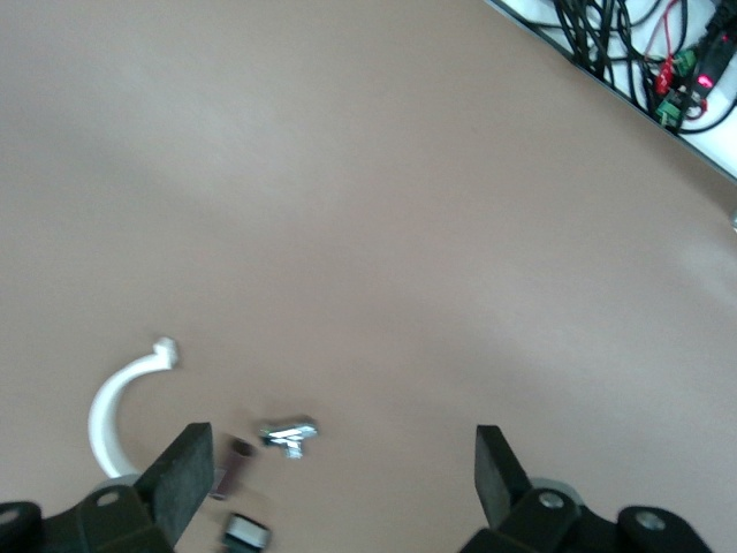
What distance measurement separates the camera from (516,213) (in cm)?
49.2

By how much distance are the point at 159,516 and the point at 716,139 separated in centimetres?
60.0

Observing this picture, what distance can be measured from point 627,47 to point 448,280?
11.94 inches

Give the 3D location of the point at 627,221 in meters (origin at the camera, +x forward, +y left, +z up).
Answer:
(0.498, -0.286, 0.067)

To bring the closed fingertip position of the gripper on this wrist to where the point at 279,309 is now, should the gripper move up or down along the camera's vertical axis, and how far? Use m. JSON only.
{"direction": "up", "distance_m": 0.031}

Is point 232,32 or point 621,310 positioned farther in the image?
point 621,310

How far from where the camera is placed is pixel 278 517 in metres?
0.520

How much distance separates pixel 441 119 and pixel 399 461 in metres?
0.388

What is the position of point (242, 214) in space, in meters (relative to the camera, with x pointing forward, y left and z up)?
(0.481, 0.140, 0.072)

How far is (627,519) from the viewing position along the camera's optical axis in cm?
9.8

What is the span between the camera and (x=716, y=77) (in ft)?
1.465

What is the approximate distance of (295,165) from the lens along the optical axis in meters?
0.478

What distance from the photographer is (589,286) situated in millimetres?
504

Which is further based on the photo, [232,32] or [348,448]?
[348,448]

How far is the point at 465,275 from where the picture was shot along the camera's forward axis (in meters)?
0.497

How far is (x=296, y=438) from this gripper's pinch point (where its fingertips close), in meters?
0.356

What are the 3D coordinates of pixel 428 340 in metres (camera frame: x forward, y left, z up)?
(0.504, -0.064, -0.066)

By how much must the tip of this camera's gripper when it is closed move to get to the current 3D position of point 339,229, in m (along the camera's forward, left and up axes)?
(0.323, 0.026, 0.118)

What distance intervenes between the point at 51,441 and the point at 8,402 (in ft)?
0.207

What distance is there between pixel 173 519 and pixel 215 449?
1.397 feet

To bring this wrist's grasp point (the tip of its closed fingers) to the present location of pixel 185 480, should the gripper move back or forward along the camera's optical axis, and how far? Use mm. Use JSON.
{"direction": "back", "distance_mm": 36}

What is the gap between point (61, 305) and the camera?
1.589 feet

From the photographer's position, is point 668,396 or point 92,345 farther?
point 668,396

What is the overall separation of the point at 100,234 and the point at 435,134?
377mm

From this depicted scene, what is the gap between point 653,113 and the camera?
0.474m
